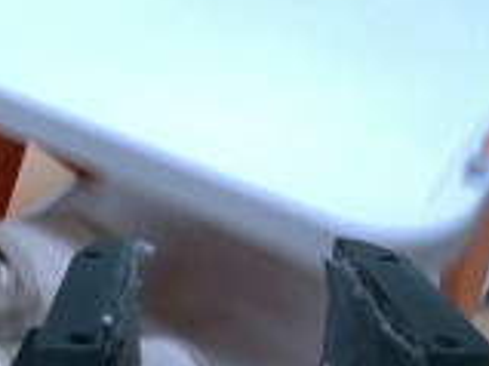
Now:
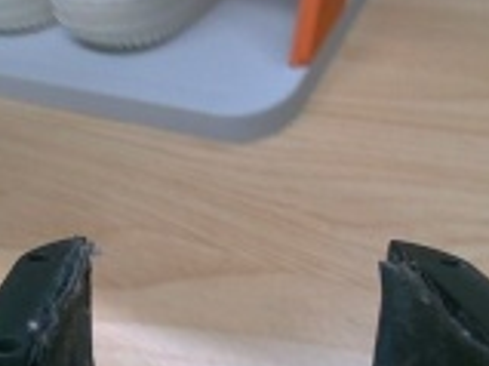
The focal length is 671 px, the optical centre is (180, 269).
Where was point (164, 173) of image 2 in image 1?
out of view
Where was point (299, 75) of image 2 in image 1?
out of view
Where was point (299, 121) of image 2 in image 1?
out of view
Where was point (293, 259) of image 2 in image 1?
out of view
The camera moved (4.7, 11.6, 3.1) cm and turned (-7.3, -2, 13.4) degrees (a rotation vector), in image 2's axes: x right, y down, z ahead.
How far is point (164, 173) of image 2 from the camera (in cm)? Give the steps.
Same point in image 1: out of view, so can't triangulate
Estimated depth ≈ 22.8 cm
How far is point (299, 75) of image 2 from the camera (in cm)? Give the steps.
Same point in image 1: out of view, so can't triangulate
Estimated depth ≈ 22.8 cm
